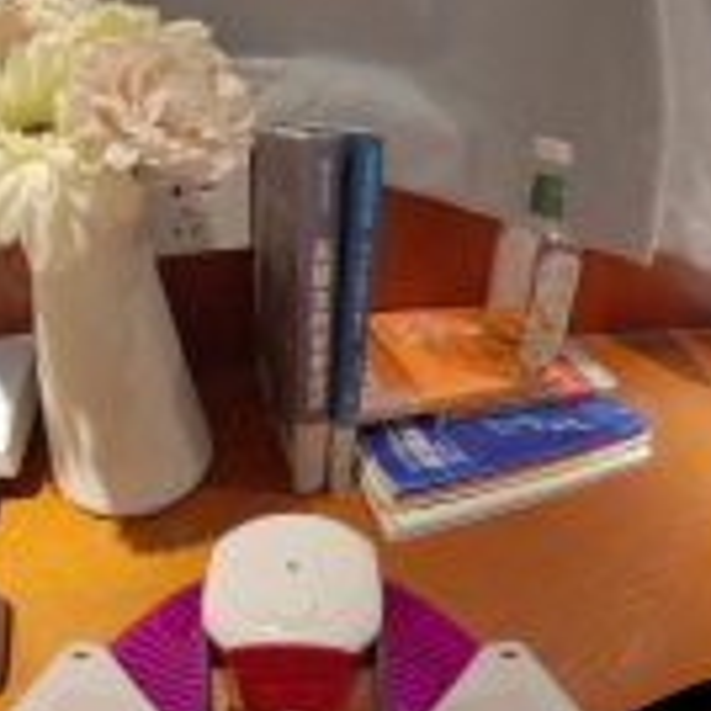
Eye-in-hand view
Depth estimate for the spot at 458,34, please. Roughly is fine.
36 centimetres.
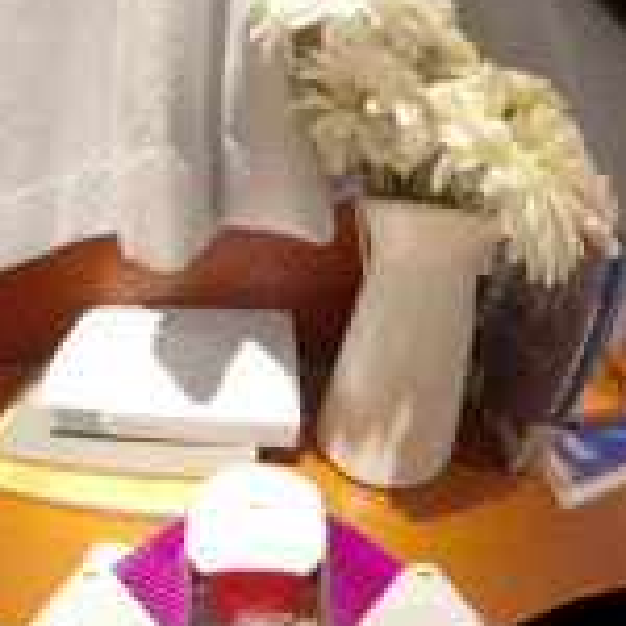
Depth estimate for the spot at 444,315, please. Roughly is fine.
23 centimetres.
